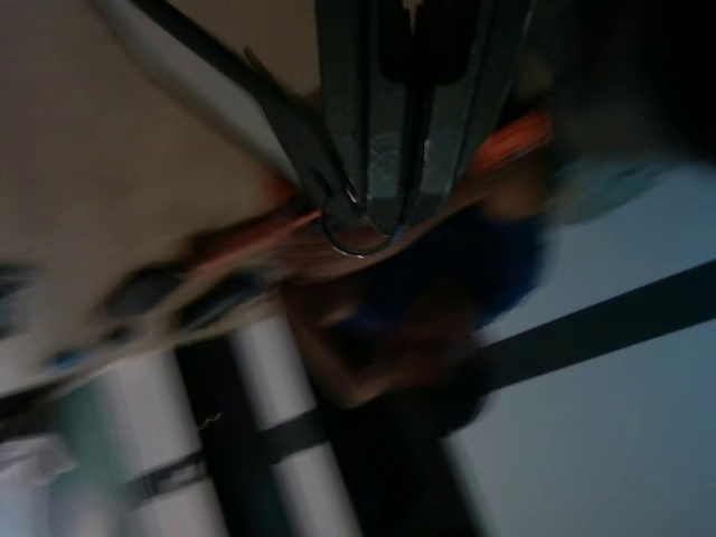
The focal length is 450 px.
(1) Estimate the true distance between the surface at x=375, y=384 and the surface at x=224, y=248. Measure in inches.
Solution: Straight line: 19.4 inches.
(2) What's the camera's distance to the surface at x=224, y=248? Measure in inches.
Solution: The camera is 22.1 inches from the surface at x=224, y=248.
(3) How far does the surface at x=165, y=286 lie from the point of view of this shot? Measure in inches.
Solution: It's 24.3 inches away.
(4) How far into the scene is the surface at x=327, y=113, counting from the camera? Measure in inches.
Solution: 2.8 inches or so.
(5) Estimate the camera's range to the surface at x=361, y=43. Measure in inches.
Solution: That's 2.4 inches.
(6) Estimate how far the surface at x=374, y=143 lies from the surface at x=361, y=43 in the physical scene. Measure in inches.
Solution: About 0.6 inches, straight-line.
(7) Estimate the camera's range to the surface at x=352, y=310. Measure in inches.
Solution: I'd estimate 38.8 inches.
